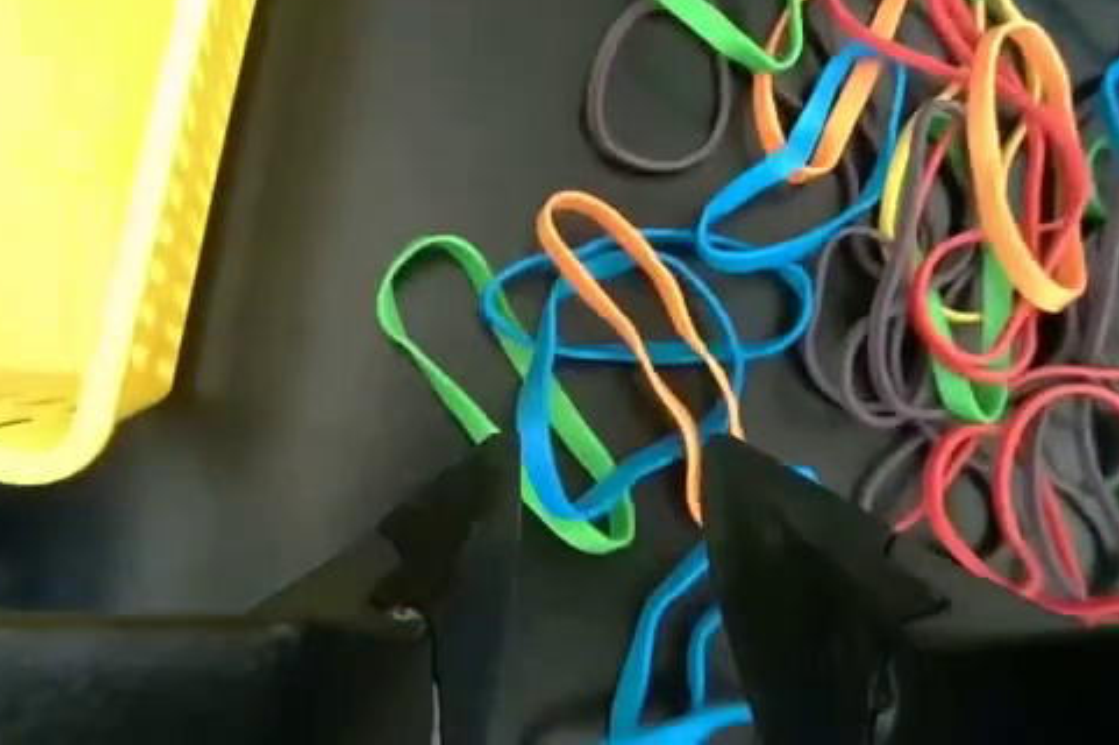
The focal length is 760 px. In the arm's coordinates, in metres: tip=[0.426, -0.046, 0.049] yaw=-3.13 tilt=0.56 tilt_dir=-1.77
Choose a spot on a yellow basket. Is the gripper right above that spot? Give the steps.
Yellow basket: pixel (8, 185)
Spot straight below the gripper: (561, 472)
Error right in the image: about -0.117 m
Error up in the image: about 0.058 m
Image right, in the arm's axes = (cos(yaw), sin(yaw)) = (cos(-3.13), sin(-3.13)) = (-1.000, -0.012)
Image up, in the arm's axes = (-sin(yaw), cos(yaw)) = (0.012, -1.000)
Move = error right * image right + error up * image up = -0.117 * (-1.000, -0.012) + 0.058 * (0.012, -1.000) = (0.118, -0.057) m
New position = tip + move = (0.426, -0.046) + (0.118, -0.057) = (0.544, -0.103) m
Distance to move = sqrt(0.118^2 + (-0.057)^2) = 0.131 m
Lined up (within 0.02 m)? 0.131 >= 0.02, so no
